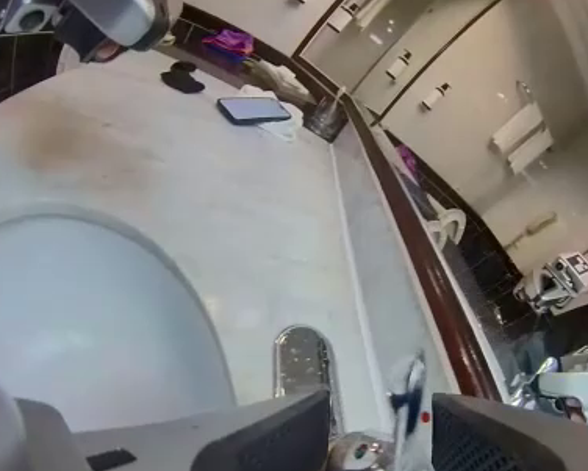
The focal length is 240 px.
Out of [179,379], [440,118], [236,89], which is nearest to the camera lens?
[179,379]

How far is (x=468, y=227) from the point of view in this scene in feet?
4.521

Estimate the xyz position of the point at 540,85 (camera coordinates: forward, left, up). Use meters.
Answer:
(0.780, -1.279, 0.977)

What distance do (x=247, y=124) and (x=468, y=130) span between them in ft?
4.114

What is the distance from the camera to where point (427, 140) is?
3.856 ft

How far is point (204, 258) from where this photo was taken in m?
0.256

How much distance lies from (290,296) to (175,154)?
26.2 centimetres

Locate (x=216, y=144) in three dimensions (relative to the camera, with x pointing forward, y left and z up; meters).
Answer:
(0.415, 0.135, 0.153)

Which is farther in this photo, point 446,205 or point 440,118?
point 446,205

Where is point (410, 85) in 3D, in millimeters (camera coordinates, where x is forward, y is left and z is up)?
(1028, -526, 796)

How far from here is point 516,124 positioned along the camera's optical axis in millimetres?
923

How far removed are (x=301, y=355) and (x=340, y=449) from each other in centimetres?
11.7

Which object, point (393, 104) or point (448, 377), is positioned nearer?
point (448, 377)

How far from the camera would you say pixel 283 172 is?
46.0 centimetres

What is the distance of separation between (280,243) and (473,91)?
1.362 meters

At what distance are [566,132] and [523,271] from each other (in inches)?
41.40

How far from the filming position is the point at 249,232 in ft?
1.024

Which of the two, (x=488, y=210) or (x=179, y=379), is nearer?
(x=179, y=379)

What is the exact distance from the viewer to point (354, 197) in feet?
1.471

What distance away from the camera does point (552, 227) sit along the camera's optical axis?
904 mm

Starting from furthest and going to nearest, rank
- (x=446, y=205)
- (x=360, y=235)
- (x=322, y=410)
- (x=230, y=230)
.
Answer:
(x=446, y=205)
(x=360, y=235)
(x=230, y=230)
(x=322, y=410)

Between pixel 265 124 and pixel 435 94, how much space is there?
991mm

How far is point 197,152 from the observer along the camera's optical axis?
1.232 ft
